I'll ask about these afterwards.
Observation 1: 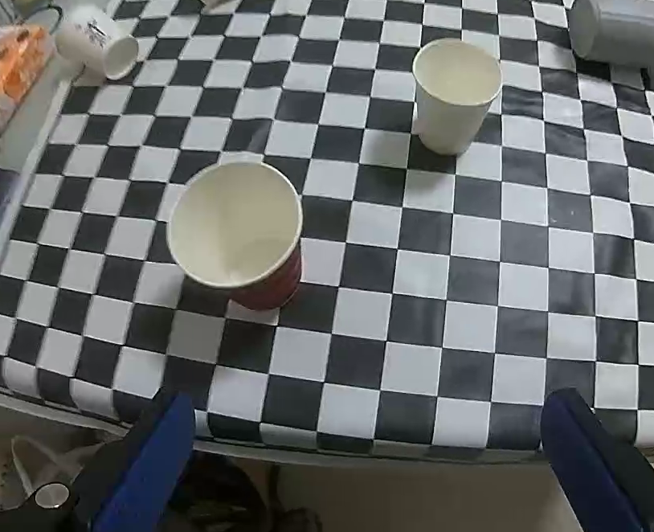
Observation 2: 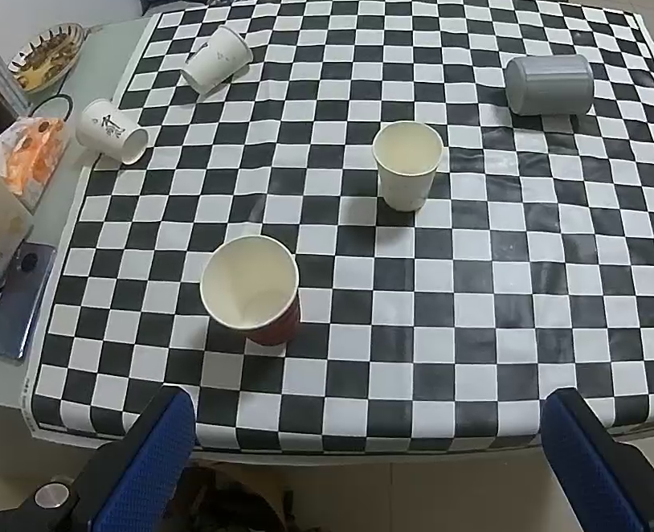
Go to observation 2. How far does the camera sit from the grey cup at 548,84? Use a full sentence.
The grey cup at 548,84 appears at a camera distance of 22.1 in.
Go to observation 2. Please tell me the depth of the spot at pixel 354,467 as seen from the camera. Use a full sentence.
The spot at pixel 354,467 has a depth from the camera of 45.3 in.
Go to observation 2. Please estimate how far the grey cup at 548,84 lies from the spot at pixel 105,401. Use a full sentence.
Going straight from the grey cup at 548,84 to the spot at pixel 105,401 covers 26.3 in.
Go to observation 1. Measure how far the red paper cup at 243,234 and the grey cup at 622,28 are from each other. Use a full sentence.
Measured in 3D, the distance from the red paper cup at 243,234 to the grey cup at 622,28 is 17.4 in.
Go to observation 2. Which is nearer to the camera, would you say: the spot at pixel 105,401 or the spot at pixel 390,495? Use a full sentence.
In the comparison between the spot at pixel 105,401 and the spot at pixel 390,495, the closer to the camera is the spot at pixel 105,401.
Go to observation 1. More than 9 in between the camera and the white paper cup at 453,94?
Yes.
